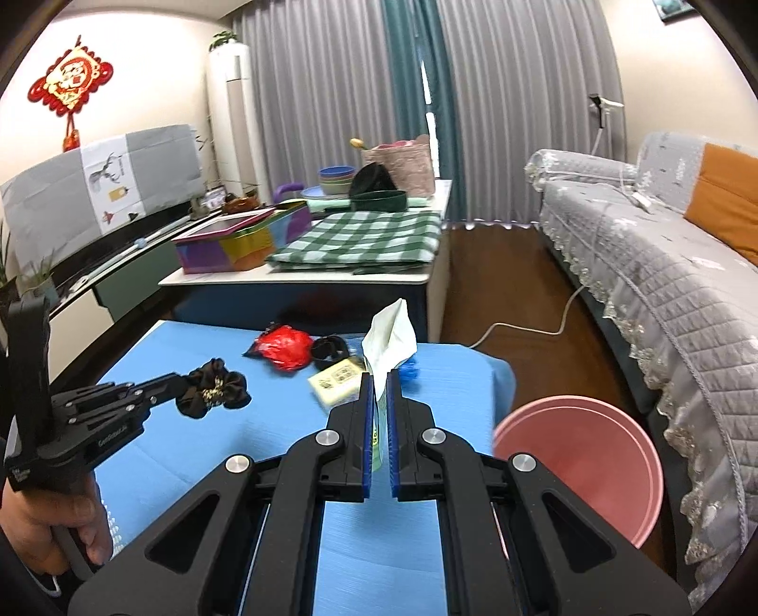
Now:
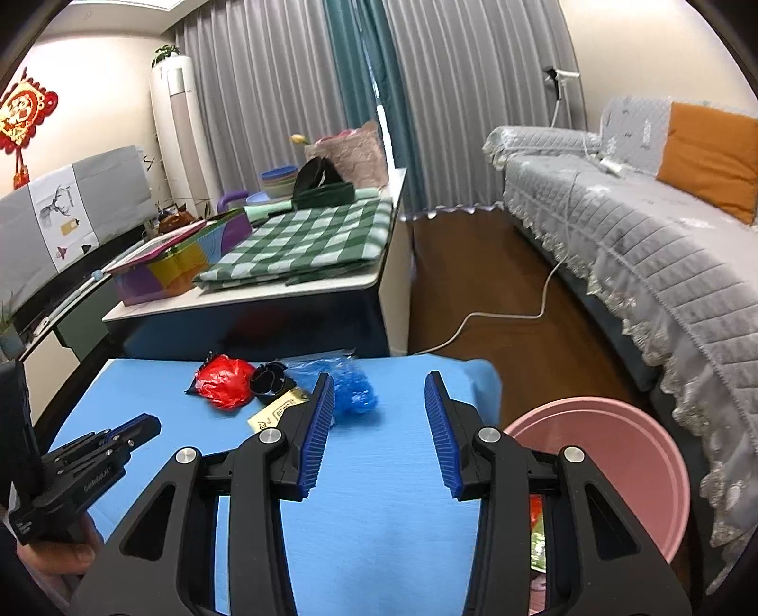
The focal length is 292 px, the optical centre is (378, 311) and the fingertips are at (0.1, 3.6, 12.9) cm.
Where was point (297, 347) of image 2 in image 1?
[353, 326]
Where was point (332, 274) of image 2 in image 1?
[392, 270]
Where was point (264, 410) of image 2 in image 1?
[322, 372]
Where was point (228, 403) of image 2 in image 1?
[288, 364]
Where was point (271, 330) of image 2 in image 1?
[332, 309]
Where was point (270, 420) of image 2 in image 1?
[330, 379]
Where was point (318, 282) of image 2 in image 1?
[379, 275]
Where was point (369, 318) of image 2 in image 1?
[417, 310]
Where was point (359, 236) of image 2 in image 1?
[416, 242]
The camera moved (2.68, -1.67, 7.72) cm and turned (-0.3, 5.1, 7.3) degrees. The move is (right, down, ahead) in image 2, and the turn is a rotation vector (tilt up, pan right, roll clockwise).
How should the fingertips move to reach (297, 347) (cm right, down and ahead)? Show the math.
Match in image 1: (353, 326)
Lens distortion: too large to triangulate
Estimated depth ~ 34.9 cm
Right of the camera ~ -10.0 cm
Down from the camera ~ 4.5 cm
Offset = (right, down, depth) - fingertips = (-10.0, 4.5, 34.9) - (0.1, 3.6, 12.9) = (-10.1, 0.9, 22.0) cm
Would closing now pinch that exact spot? no
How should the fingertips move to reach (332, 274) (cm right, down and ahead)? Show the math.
Match in image 1: (392, 270)
Lens distortion: small
Corrected for the turn = (392, 270) rotated by (0.3, -5.1, -7.3) degrees = (361, 269)
Disparity in x = 361 - 332 = 29 px
Pixels from centre = 361 - 378 = -17 px
Depth = (focal length * move right - pixels from centre * move ahead) / disparity = (292 * 2.68 - (-17) * 7.72) / 29 = (782.56 - (-131.24)) / 29 = 913.8 / 29 = 31.5 cm
Right of the camera = (x - centre x) * depth / focal length = (332 - 378) * 31.5 / 292 = -5.0 cm
Down from the camera = (y - centre y) * depth / focal length = (274 - 311) * 31.5 / 292 = -4.0 cm
Offset = (right, down, depth) - fingertips = (-5.0, -4.0, 31.5) - (0.1, 3.6, 12.9) = (-5.1, -7.6, 18.6) cm
Would closing now pinch that exact spot? no
